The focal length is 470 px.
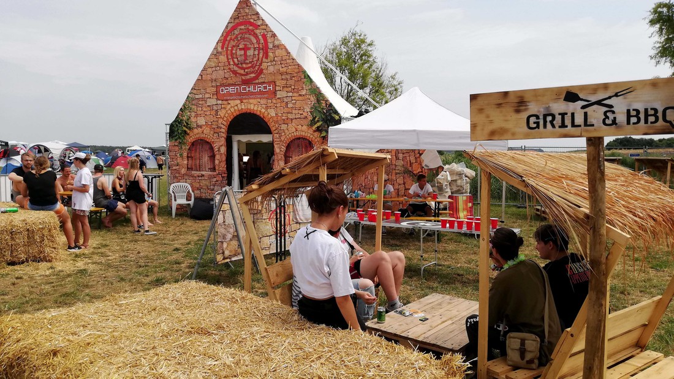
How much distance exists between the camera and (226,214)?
7.00 m

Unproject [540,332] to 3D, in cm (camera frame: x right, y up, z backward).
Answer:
(136, -96, -317)

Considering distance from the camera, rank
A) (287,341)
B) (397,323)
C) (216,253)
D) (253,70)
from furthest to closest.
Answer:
(253,70) → (216,253) → (397,323) → (287,341)

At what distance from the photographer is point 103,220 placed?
39.4 ft

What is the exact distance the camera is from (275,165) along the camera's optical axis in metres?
13.5

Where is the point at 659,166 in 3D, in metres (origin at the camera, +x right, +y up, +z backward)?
(9.83, 0.71, -14.43)

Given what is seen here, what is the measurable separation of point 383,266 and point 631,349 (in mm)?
2041

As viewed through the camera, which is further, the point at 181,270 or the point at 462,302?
the point at 181,270

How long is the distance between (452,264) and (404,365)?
5.65m

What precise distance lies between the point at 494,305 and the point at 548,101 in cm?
155

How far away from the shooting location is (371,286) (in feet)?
13.4

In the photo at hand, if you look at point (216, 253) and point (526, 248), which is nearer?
point (216, 253)

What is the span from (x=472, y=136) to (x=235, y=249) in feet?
17.4

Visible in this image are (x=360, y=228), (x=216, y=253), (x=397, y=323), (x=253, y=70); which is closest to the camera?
(x=397, y=323)

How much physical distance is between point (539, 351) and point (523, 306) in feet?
0.99

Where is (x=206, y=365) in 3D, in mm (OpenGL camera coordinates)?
(-663, -896, -2414)

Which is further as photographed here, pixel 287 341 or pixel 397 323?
pixel 397 323

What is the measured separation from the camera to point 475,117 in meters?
2.69

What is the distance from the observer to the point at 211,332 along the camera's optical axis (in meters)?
2.88

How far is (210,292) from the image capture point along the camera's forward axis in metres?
3.73

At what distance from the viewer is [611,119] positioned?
234 centimetres

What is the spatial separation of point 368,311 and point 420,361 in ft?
5.39

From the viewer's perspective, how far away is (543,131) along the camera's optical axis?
253 centimetres
